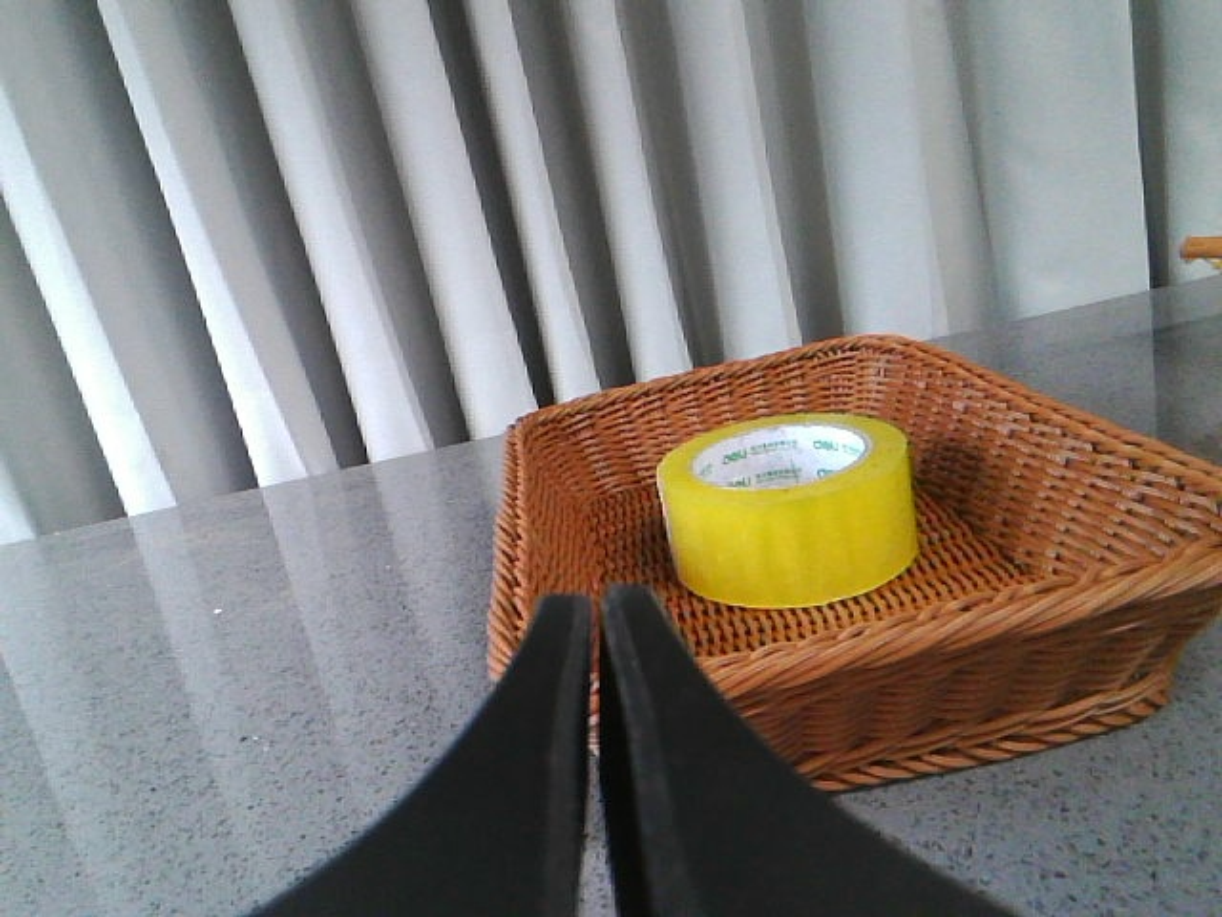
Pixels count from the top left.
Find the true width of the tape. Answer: approximately 0.109 m
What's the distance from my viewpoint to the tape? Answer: approximately 0.377 m
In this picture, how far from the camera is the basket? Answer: approximately 0.256 m
